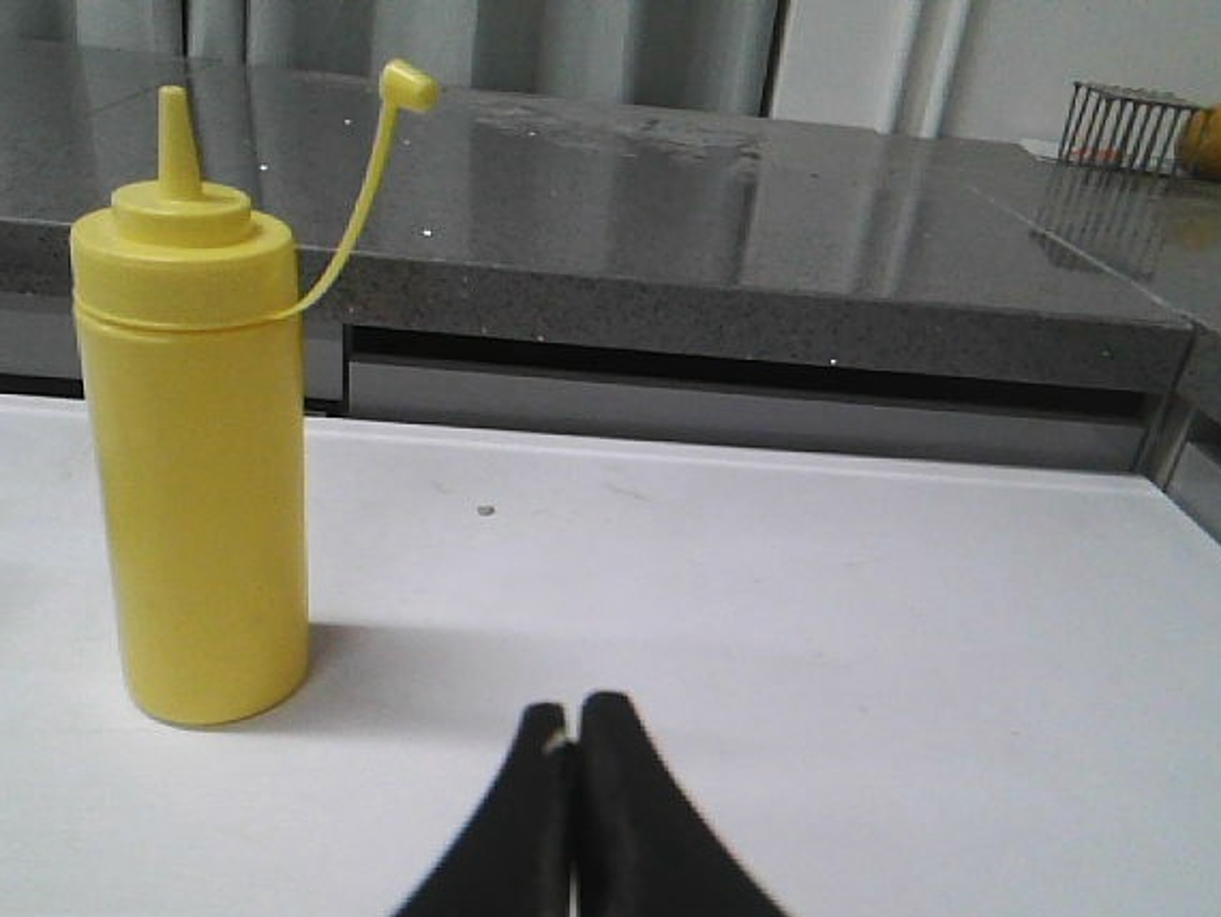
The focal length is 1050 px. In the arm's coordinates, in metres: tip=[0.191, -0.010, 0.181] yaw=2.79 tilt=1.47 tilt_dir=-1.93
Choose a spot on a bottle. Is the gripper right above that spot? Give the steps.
Bottle: pixel (189, 309)
Where the gripper would land: below the picture
Offset right in the picture: about -0.109 m
Offset up in the picture: about 0.191 m
Picture right, in the arm's axes = (cos(yaw), sin(yaw)) = (cos(2.79), sin(2.79)) = (-0.939, 0.344)
Picture up, in the arm's axes = (-sin(yaw), cos(yaw)) = (-0.344, -0.939)
Move = offset right * picture right + offset up * picture up = -0.109 * (-0.939, 0.344) + 0.191 * (-0.344, -0.939) = (0.037, -0.217) m
Goal = tip + move = (0.191, -0.010) + (0.037, -0.217) = (0.228, -0.227) m
Length of the move = sqrt(0.037^2 + (-0.217)^2) = 0.220 m
Lined up (within 0.02 m)? 0.220 >= 0.02, so no
